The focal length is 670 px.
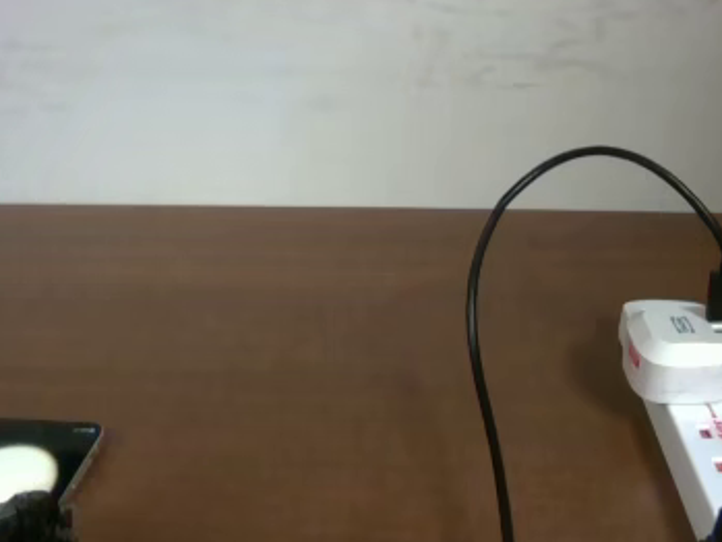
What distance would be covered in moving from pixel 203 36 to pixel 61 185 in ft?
0.668

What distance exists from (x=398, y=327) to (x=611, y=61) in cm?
29.8

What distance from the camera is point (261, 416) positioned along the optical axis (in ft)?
1.227

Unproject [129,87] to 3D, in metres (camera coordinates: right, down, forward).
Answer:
(-0.201, -0.159, 0.596)

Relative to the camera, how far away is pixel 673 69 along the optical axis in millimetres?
550

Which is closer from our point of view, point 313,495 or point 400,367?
point 313,495

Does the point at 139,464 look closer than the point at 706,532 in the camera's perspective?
No

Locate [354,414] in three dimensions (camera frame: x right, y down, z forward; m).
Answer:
(-0.003, 0.080, 0.373)

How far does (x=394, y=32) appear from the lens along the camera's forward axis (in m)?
0.556

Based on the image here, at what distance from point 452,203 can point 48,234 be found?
357 millimetres

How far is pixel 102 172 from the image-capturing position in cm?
63.5

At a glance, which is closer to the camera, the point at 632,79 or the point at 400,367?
the point at 400,367

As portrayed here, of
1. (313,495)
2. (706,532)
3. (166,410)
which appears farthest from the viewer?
(166,410)

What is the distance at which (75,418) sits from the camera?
378 millimetres

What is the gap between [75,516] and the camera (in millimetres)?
316

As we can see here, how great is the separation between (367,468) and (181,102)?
393 mm

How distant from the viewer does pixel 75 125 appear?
61.5 cm

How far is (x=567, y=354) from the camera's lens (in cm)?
41.7

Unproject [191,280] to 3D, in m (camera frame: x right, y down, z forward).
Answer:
(-0.128, 0.007, 0.515)

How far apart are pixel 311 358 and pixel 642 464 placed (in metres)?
0.200

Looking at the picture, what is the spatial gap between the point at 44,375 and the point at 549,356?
0.310 metres

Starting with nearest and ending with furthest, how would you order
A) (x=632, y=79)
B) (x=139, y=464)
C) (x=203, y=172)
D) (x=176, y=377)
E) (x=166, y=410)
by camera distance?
(x=139, y=464), (x=166, y=410), (x=176, y=377), (x=632, y=79), (x=203, y=172)

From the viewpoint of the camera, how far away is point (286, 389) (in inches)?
15.50
